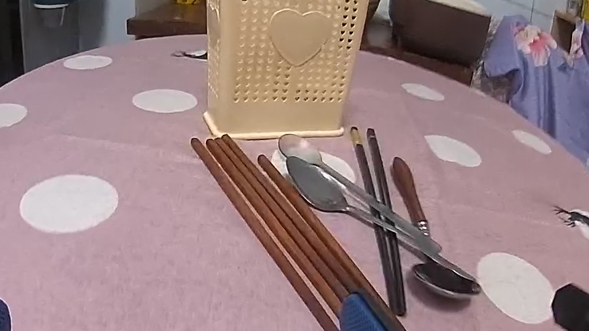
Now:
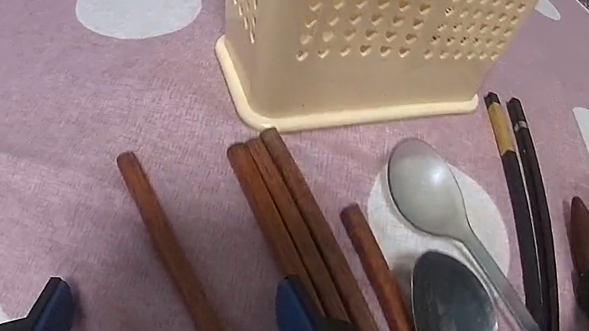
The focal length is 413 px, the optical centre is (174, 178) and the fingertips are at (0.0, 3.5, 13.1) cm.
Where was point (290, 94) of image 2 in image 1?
[236, 122]
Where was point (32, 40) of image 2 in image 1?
[111, 110]
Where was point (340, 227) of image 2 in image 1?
[256, 161]
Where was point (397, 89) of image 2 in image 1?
[289, 121]
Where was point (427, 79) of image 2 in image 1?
[302, 114]
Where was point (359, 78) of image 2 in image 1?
[267, 114]
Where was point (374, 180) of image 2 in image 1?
[275, 152]
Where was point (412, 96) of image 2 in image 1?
[300, 125]
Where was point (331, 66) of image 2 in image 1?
[251, 107]
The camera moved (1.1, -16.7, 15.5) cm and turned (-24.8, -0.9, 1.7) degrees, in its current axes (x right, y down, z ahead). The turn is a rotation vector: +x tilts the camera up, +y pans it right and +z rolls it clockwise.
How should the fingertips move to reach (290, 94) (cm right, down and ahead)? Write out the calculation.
Match in image 1: (236, 122)
Lens distortion: small
With the camera's turn undone = (236, 122) rotated by (24.8, 0.9, -1.7) degrees = (249, -88)
Parallax in y = -88 - 94 = -182 px
Pixels from centre = -88 - 178 = -266 px
Depth = (focal length × move down - pixels from centre × move ahead) / parallax = (413 × (-16.7) - (-266) × 15.5) / (-182) = (-6897.1 - (-4123)) / (-182) = -2774.1 / (-182) = 15.2 cm
Right of the camera ≈ 4.5 cm
Down from the camera ≈ -3.2 cm
Offset = (right, down, depth) - fingertips = (4.5, -3.2, 15.2) - (0.0, 3.5, 13.1) = (4.5, -6.7, 2.1) cm
Is that point where the fingertips would close? no
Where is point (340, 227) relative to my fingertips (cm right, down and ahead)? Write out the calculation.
Match in image 1: (256, 161)
Lens distortion: small
With the camera's turn undone = (256, 161) rotated by (24.8, 0.9, -1.7) degrees = (270, -37)
Parallax in y = -37 - 227 = -264 px
Pixels from centre = -37 - 178 = -215 px
Depth = (focal length × move down - pixels from centre × move ahead) / parallax = (413 × (-16.7) - (-215) × 15.5) / (-264) = (-6897.1 - (-3332.5)) / (-264) = -3564.6 / (-264) = 13.5 cm
Right of the camera ≈ 5.8 cm
Down from the camera ≈ 1.7 cm
Offset = (right, down, depth) - fingertips = (5.8, 1.7, 13.5) - (0.0, 3.5, 13.1) = (5.8, -1.8, 0.4) cm
Is that point where the fingertips would close? no
